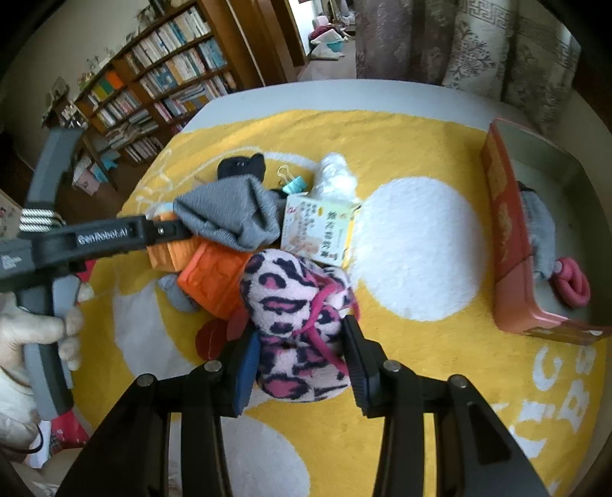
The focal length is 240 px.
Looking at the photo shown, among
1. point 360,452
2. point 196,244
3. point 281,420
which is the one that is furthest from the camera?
point 196,244

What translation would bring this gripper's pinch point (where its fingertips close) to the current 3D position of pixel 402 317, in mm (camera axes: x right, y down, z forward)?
(78, 8, 39)

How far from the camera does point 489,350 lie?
13.4 cm

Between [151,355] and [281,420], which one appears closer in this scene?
[281,420]

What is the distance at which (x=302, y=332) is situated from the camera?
99mm

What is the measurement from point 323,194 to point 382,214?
60 millimetres

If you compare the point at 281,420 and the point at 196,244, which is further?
the point at 196,244

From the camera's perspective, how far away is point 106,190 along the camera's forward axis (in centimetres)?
190.9

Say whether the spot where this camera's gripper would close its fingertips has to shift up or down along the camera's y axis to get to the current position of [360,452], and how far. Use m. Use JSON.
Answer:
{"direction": "down", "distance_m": 0.106}

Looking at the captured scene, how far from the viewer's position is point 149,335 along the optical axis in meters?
0.213

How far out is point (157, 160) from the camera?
15.32 inches

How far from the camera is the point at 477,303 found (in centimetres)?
15.4

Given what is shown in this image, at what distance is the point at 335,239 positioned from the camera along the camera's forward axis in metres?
0.167

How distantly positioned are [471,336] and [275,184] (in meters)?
0.254

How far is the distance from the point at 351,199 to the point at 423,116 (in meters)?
0.229

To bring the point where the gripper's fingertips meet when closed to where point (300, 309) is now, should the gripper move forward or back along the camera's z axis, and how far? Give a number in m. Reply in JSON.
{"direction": "back", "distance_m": 0.031}

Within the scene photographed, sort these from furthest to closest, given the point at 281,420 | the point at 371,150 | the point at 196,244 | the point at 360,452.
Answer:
the point at 371,150 > the point at 196,244 > the point at 281,420 > the point at 360,452

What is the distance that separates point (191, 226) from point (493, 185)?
0.303m

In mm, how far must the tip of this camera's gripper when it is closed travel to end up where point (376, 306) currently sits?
76

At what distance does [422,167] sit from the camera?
0.228m

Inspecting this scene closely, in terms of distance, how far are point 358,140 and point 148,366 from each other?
1.204 ft

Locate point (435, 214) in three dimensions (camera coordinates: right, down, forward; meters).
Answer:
(0.131, -0.046, 0.199)

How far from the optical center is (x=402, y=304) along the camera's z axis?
0.173 m

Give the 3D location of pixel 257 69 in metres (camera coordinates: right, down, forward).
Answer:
(-0.260, -1.123, 1.021)

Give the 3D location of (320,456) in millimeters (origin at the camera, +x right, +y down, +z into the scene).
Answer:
(15, 149, 132)

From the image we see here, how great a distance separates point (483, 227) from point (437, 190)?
0.205 ft
